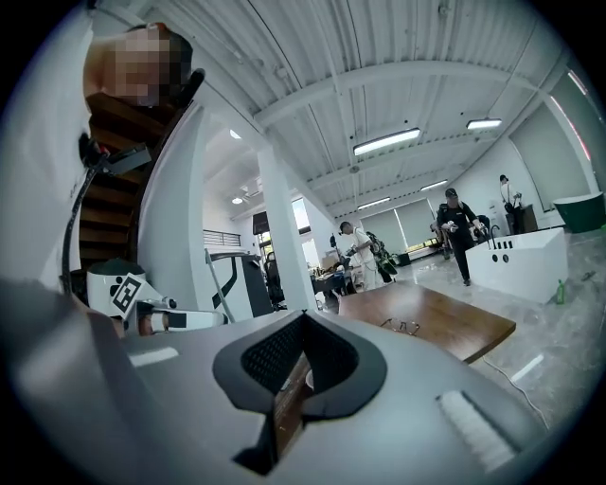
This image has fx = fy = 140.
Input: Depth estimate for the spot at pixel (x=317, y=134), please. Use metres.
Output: 1.911 m
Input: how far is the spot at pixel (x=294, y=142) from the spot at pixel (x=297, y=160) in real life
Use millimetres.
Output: 442 mm
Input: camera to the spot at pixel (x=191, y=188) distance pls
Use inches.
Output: 29.1 in
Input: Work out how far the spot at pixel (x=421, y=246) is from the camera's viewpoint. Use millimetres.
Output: 4113 mm
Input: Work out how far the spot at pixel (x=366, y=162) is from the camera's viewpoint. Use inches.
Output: 105.1 in
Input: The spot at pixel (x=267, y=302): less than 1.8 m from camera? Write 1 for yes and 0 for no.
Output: 1
